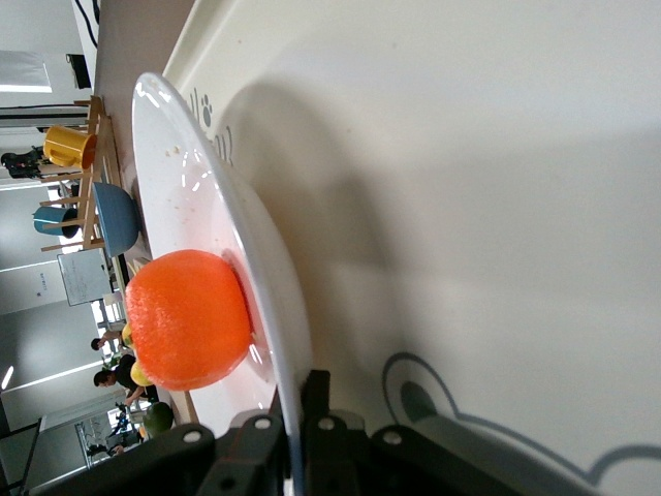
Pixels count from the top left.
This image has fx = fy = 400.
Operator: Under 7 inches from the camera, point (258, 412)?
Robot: Yes.
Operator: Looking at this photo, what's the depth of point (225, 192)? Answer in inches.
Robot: 4.5
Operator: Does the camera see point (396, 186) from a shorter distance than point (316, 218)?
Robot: Yes.
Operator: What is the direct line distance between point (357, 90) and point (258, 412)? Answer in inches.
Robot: 4.2
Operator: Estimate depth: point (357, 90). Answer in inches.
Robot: 4.9
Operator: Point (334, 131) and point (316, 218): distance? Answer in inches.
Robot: 1.4
